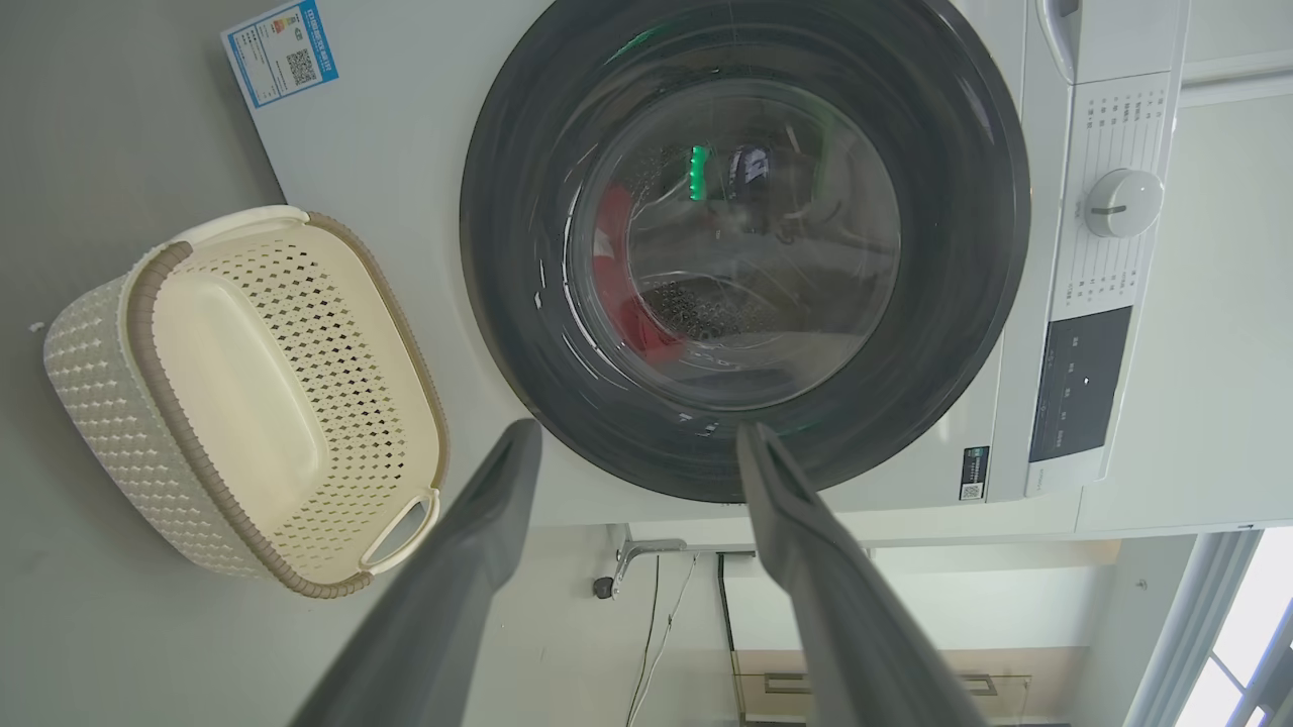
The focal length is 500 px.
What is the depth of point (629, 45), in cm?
37.9
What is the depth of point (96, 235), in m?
0.370
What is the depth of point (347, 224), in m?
0.463
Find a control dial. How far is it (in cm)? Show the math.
Position in the image: (1123, 203)
Edges: (1084, 203), (1162, 203)
Span in the image = 1162 - 1084 = 78 px
Physical span: about 5.1 cm
Distance = focal length * physical span / span in the image = 500 * 5.1 / 78 = 32.7 cm
